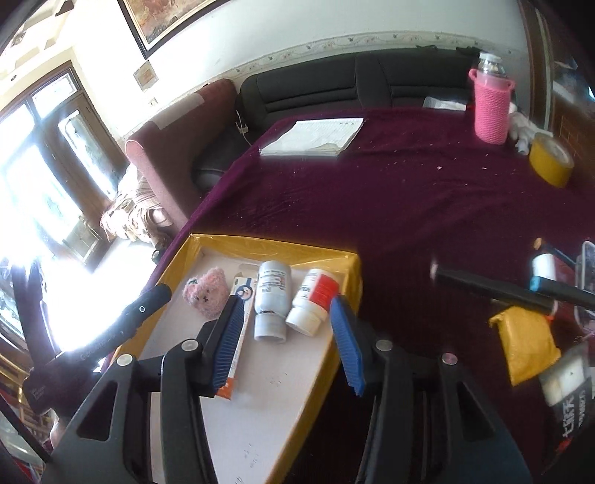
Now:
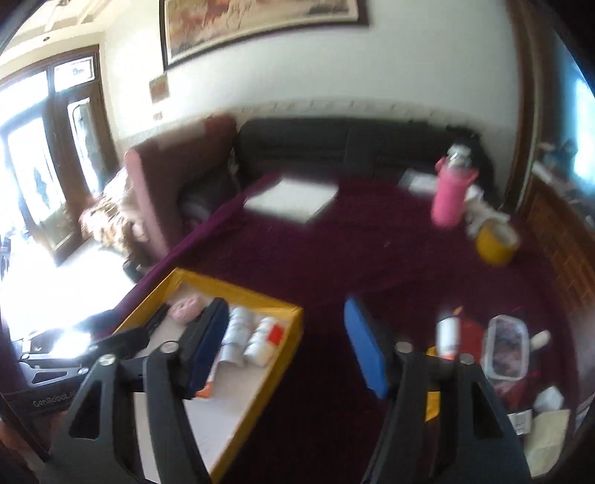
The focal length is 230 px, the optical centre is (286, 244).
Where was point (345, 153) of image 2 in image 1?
[357, 89]
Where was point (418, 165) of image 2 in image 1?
[437, 91]
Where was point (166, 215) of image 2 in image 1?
[184, 193]
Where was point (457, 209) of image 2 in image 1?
[503, 122]
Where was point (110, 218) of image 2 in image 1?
[129, 213]
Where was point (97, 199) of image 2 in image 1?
[114, 199]
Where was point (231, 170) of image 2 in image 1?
[241, 132]
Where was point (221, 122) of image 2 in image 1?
[218, 87]
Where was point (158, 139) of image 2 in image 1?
[155, 120]
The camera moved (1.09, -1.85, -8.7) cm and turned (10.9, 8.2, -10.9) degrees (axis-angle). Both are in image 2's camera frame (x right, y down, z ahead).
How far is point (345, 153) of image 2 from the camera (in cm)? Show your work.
Match in image 1: (357, 89)
Lens distortion: too large to triangulate
Depth by eye ≈ 130.5 cm
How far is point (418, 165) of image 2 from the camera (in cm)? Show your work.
Match in image 1: (437, 91)
Lens distortion: too large to triangulate
Depth by eye ≈ 118.3 cm
